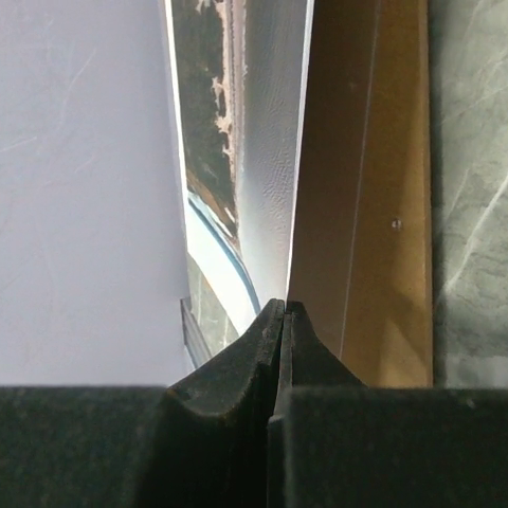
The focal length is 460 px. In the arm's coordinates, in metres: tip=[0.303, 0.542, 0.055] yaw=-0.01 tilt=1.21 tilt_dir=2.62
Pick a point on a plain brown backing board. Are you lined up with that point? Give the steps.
Plain brown backing board: pixel (362, 235)
Going straight down, the gripper lands at: (363, 292)
Offset right in the image ≈ -0.002 m
Offset up in the image ≈ 0.021 m
Image right, in the arm's axes = (cos(yaw), sin(yaw)) = (cos(-0.01), sin(-0.01)) = (1.000, -0.010)
Image up, in the arm's axes = (-sin(yaw), cos(yaw)) = (0.010, 1.000)
Move = offset right × image right + offset up × image up = -0.002 × (1.000, -0.010) + 0.021 × (0.010, 1.000) = (-0.002, 0.021) m
Target = tip + move = (0.303, 0.542) + (-0.002, 0.021) = (0.301, 0.563) m
Distance to move = √((-0.002)² + 0.021²) = 0.021 m
Lined up (within 0.02 m)? 0.021 ≥ 0.02, so no
